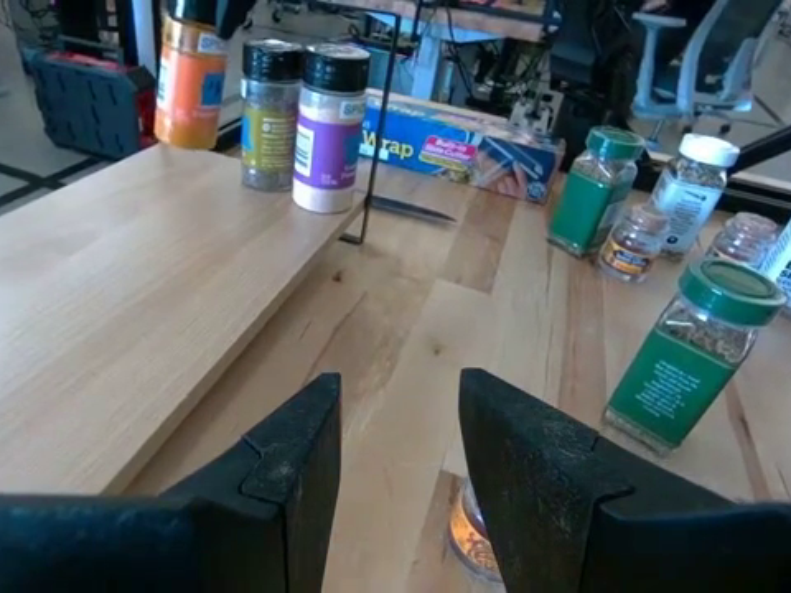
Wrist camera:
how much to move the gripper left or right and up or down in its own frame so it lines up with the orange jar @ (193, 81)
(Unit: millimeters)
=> left by 120 millimeters; up by 74 millimeters
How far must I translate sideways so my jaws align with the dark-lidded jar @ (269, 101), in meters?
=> left by 0.067 meters
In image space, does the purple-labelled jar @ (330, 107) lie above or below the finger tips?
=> above
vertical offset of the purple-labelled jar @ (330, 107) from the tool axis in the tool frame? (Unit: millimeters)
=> up by 56 millimeters
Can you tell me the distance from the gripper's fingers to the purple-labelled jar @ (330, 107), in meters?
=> 0.294 meters
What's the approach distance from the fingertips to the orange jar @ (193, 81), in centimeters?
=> 31.1 centimeters
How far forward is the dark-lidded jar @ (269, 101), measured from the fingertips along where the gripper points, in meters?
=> 0.312 meters
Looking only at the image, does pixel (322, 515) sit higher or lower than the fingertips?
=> lower
